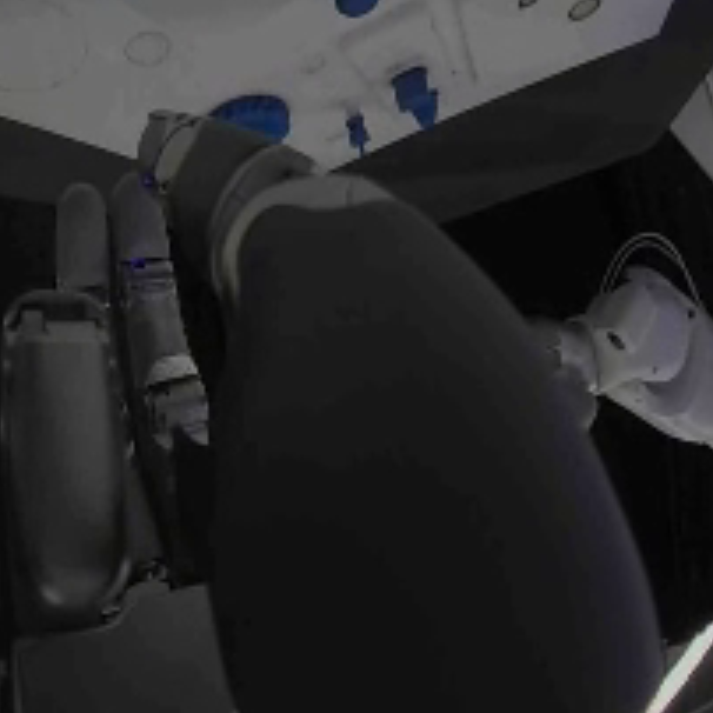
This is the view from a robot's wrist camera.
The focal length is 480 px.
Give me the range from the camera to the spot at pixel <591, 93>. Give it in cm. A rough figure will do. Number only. 41
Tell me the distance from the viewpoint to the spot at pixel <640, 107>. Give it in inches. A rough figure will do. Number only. 19
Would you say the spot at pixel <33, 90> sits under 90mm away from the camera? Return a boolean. false
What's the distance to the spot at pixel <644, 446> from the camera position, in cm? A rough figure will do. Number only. 124
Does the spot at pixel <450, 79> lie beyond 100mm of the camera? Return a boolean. true
